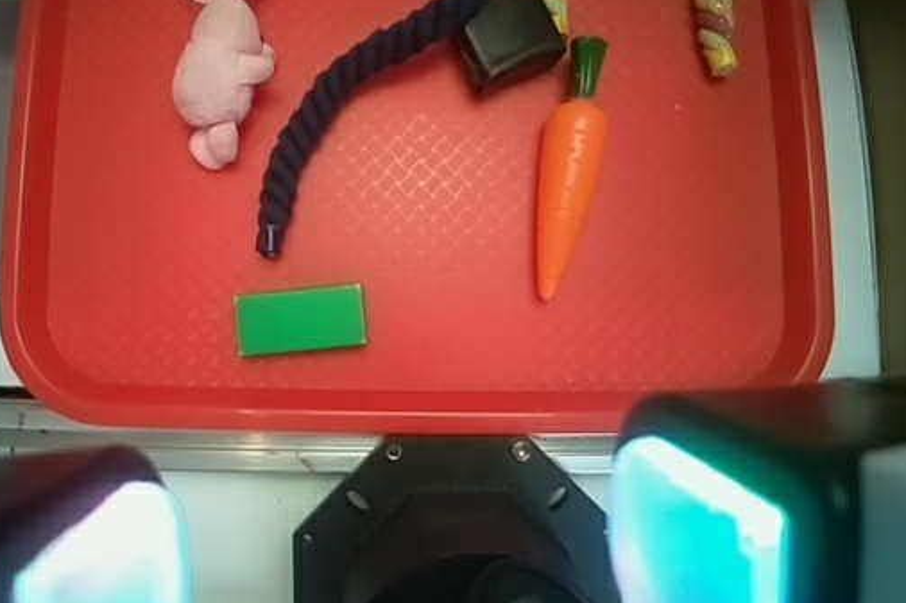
So how far away from us is the green block in this picture in millimetres? Use a full sentence.
The estimated depth of the green block from the camera is 273 millimetres.
With the gripper opened to 10 millimetres, will the green block fit between the fingers?
no
What's the physical length of the green block in millimetres? Use a full sentence.
Taking its longest dimension, the green block measures about 59 millimetres.
